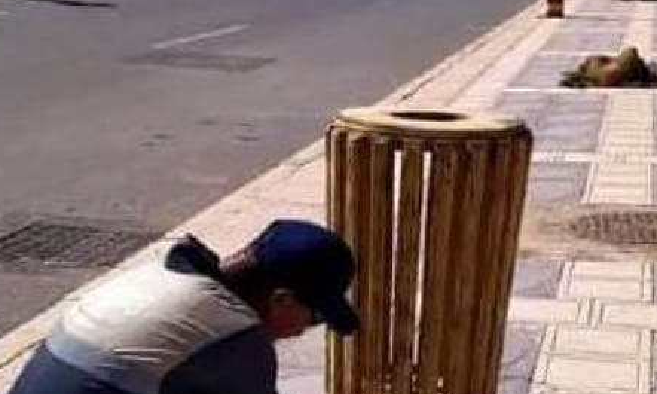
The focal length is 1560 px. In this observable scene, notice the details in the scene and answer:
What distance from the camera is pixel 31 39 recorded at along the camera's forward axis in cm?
1705

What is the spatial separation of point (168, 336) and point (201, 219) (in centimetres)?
466

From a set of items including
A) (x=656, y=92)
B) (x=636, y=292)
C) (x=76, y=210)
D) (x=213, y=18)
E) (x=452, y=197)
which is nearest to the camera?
(x=452, y=197)

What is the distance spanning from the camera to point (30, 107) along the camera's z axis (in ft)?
37.7

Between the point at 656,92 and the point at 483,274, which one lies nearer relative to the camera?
the point at 483,274

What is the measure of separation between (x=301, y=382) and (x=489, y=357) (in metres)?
1.16

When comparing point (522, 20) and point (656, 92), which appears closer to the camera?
point (656, 92)

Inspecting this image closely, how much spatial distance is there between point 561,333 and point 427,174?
80.8 inches

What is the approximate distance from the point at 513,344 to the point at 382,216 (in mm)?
1826

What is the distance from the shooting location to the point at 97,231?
7415 mm

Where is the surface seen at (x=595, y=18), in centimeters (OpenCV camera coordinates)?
(416, -278, 2428)

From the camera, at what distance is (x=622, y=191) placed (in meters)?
8.42

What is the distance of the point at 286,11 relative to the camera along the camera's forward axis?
23.6m

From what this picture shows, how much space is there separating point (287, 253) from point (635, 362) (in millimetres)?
2397

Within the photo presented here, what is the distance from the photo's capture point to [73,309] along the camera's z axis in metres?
3.14

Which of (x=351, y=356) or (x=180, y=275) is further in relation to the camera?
(x=351, y=356)

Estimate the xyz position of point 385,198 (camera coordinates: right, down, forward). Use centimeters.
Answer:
(13, 0, 366)

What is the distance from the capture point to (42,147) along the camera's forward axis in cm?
971

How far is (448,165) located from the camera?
358cm

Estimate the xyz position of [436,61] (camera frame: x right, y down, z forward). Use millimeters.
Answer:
(1134, -1424, 16425)

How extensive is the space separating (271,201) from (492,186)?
4330 mm

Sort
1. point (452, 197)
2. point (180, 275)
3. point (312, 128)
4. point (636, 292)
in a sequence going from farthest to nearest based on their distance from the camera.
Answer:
1. point (312, 128)
2. point (636, 292)
3. point (452, 197)
4. point (180, 275)

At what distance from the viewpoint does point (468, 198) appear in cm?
361
